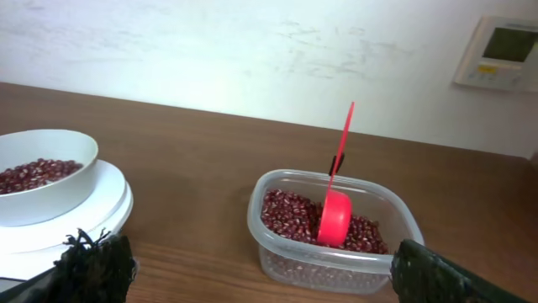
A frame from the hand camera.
1. Would moving the gripper 0.2 metres in its pointing direction leave it still before the white bowl at pixel 30,206?
No.
2. which way to nudge the arm for the white bowl at pixel 30,206, left or right
Left.
